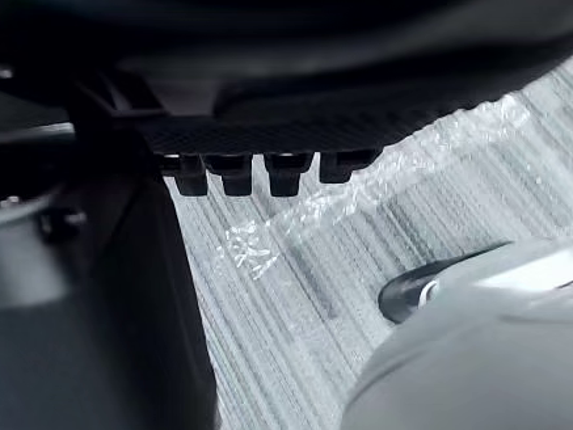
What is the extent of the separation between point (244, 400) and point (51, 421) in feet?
1.766

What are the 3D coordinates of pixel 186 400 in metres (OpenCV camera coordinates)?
(-0.017, 0.033, 0.066)

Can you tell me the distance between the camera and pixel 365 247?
58.6 centimetres

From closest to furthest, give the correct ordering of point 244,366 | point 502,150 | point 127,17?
point 127,17 < point 244,366 < point 502,150

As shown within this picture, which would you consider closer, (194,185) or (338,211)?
(194,185)

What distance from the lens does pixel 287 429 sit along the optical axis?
520mm

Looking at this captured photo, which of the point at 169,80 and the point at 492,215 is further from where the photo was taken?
the point at 492,215

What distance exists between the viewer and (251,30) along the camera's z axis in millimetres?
48

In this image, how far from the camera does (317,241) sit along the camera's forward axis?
0.593 metres

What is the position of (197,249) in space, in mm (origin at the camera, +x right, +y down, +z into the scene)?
(-139, 54, 601)

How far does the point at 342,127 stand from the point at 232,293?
21.05 inches

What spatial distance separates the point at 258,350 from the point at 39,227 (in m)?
0.545

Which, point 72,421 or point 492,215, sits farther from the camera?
point 492,215

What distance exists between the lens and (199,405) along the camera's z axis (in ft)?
0.234

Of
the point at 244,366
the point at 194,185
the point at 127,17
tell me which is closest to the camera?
the point at 127,17

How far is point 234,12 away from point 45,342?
1.78 inches

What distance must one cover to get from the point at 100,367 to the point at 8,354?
0.036 feet

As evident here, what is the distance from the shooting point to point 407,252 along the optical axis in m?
0.579

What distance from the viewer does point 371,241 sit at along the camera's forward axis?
587mm

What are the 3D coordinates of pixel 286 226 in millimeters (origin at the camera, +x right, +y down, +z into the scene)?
(-1, 18, 603)

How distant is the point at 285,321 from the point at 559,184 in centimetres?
42.6

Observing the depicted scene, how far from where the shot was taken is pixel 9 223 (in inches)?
1.62

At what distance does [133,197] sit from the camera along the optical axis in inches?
2.23
